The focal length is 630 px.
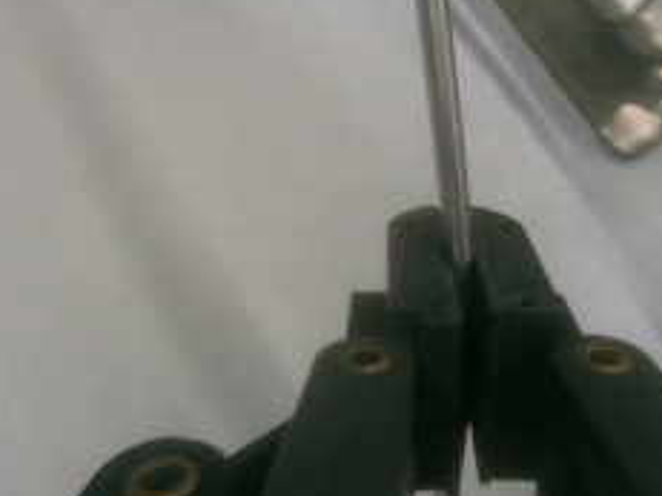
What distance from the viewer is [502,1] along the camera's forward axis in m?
0.222

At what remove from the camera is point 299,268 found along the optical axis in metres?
0.170

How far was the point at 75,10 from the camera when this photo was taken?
18.5 cm

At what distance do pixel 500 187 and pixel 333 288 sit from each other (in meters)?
0.067

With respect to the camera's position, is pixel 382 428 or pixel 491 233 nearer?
pixel 382 428

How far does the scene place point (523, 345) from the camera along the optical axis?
0.239 feet

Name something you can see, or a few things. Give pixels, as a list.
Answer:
- fork (437,58)

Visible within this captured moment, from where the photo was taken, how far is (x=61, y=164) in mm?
166

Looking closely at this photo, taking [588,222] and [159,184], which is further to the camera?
[588,222]

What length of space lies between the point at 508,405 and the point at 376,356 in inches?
0.71

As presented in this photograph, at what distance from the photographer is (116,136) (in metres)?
0.172

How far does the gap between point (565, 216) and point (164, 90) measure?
130 mm

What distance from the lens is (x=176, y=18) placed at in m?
0.192

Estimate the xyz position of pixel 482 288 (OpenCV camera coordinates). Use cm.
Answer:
(2.0, 0.5, 7.9)

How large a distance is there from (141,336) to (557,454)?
0.363 feet

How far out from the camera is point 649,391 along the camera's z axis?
6.1 centimetres

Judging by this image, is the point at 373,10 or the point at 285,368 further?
the point at 373,10

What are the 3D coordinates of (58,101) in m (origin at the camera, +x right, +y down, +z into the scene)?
(-0.072, -0.039, 0.173)
